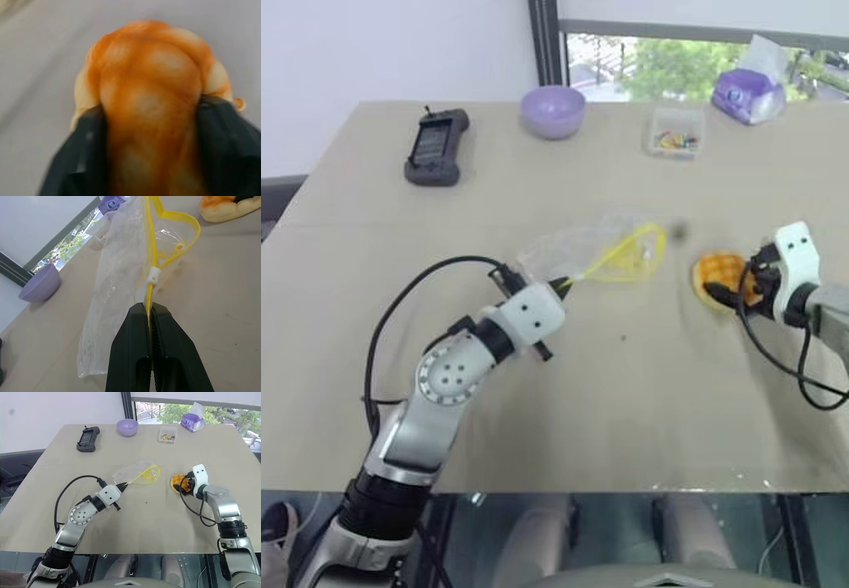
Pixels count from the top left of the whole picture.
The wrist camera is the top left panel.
Estimate how far the orange snack @ [148, 100] lies from the spot at pixel [218, 132] in the physical scene. Roughly is fine.
Answer: 24 mm.
So how far is the spot at pixel [190, 172] from the spot at pixel [91, 70]?
A: 11 mm
B: 115 mm
C: 52 mm
D: 24 mm
Answer: C: 52 mm
is the orange snack @ [148, 100] closer than 200 mm to the camera
A: No
B: Yes
Answer: B: Yes
Tell me the distance from the viewpoint to the spot at pixel [190, 172].
A: 150 mm
B: 76 mm
C: 298 mm
Answer: B: 76 mm
